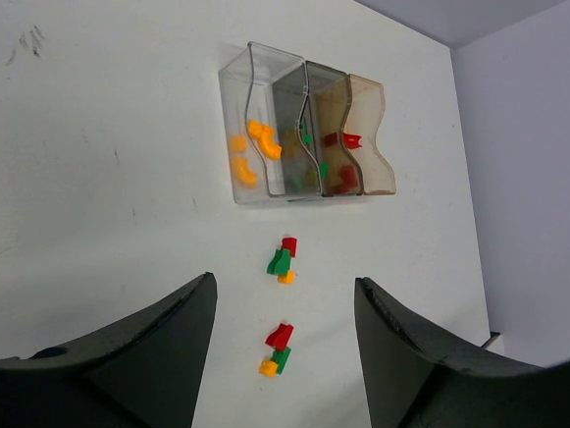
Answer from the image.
Quick check: fingertips to the green lego at pixel (279, 357), along the approach axis, how far (inches)? Use a full sentence.
Answer: Counting only the direction the gripper points, the green lego at pixel (279, 357) is ahead of the jaw tips by 3.7 in.
In order to align with the green lego at pixel (279, 357), should the arm translate left or right? Use a full sentence.
Answer: To grasp the green lego at pixel (279, 357), the jaws have to slide left.
